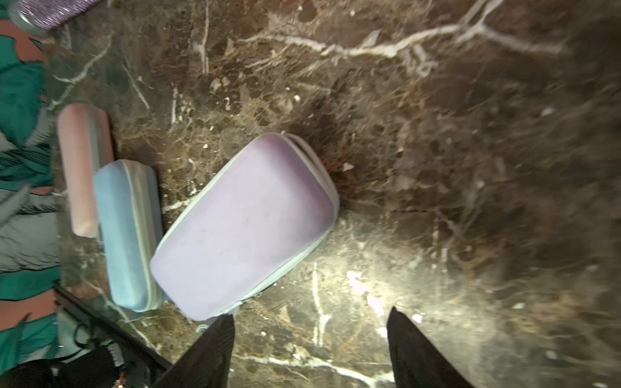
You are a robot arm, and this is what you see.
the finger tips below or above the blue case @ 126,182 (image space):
Below.
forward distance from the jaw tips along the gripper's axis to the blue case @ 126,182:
16.6 cm.
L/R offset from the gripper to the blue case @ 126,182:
Left by 20.9 cm.
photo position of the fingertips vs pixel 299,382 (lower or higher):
Higher.
